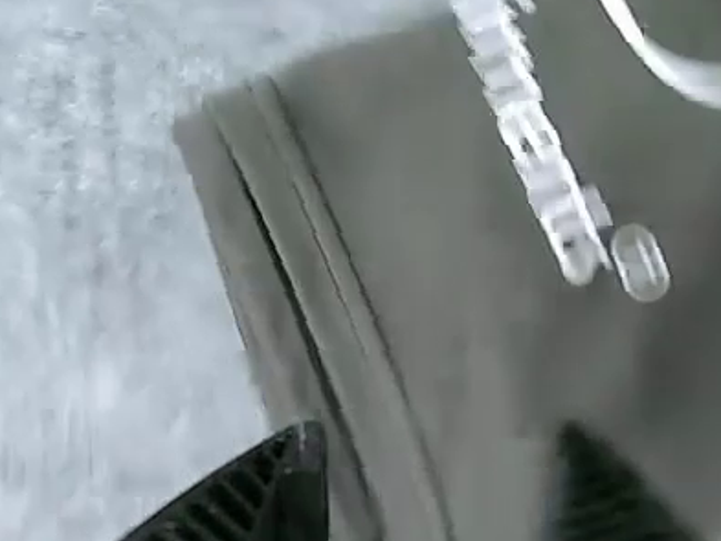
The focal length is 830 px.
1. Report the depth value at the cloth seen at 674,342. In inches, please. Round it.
8 in
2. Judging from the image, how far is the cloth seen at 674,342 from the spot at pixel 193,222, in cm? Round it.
13 cm
